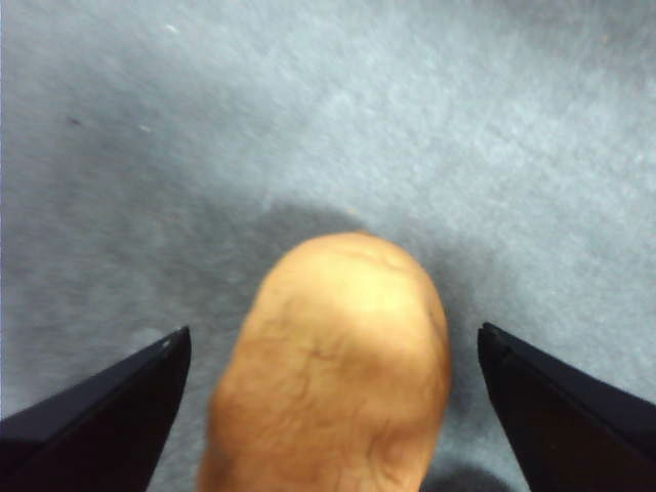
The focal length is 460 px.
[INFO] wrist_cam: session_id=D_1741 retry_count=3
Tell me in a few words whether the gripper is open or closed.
The gripper is open.

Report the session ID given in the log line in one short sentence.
The session ID is D_1741.

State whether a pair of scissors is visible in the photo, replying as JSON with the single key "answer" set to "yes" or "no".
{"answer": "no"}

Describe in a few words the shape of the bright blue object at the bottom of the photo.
It's orange, not blue; rounded and oblong.

